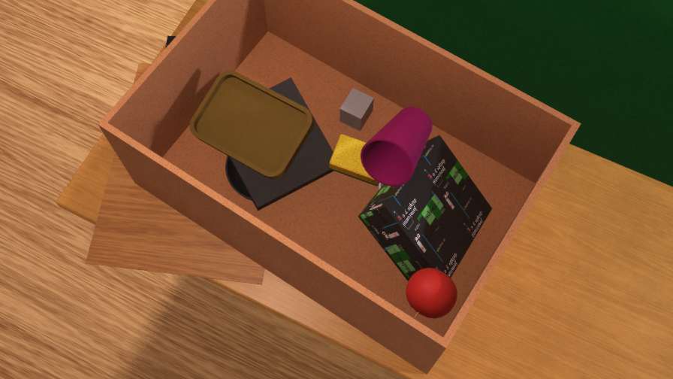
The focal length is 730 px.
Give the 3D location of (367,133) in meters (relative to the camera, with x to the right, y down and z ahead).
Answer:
(0.057, -0.102, 1.328)

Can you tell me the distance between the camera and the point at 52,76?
2346mm

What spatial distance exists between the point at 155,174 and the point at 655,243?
84.3cm

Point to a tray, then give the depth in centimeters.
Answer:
(251, 124), 119.8 centimeters

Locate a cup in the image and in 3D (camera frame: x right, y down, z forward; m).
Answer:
[390,156], at (0.082, -0.050, 1.122)

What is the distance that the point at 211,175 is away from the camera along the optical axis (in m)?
1.29

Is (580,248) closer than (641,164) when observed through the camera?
Yes

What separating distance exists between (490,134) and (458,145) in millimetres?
86

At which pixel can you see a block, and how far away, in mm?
(356, 109), 1295 mm

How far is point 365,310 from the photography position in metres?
1.06

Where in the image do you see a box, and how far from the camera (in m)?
[428, 213], 1.098 m

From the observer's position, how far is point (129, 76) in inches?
92.38

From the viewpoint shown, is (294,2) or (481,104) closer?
(481,104)

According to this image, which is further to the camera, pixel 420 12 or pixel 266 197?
pixel 420 12

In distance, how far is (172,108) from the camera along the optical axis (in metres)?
1.24

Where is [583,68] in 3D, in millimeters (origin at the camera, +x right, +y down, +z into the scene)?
(473, -230, 1396)

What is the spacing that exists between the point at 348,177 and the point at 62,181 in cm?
124.0

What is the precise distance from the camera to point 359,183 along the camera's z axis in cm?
129.0

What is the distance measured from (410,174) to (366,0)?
604 millimetres

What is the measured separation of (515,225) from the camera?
1.03 metres

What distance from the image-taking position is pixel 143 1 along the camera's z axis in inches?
96.90
